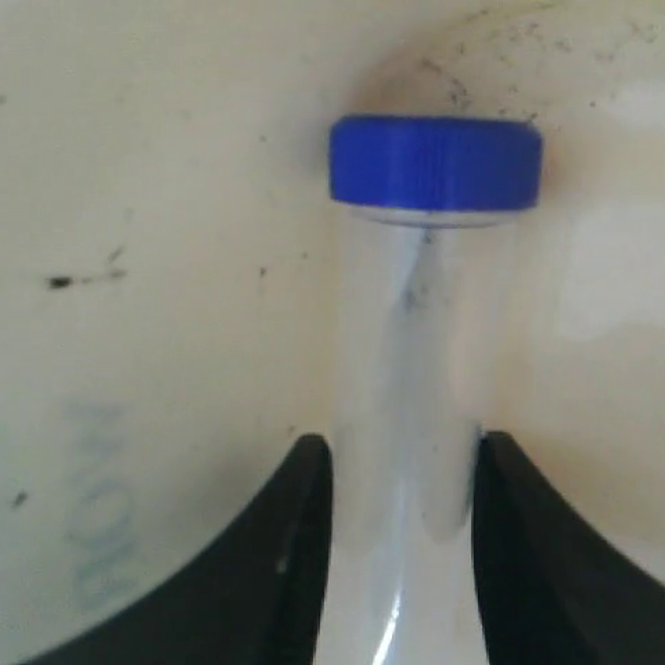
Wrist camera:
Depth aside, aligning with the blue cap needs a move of 0 centimeters to the right and 6 centimeters up.
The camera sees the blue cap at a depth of 10 centimeters.
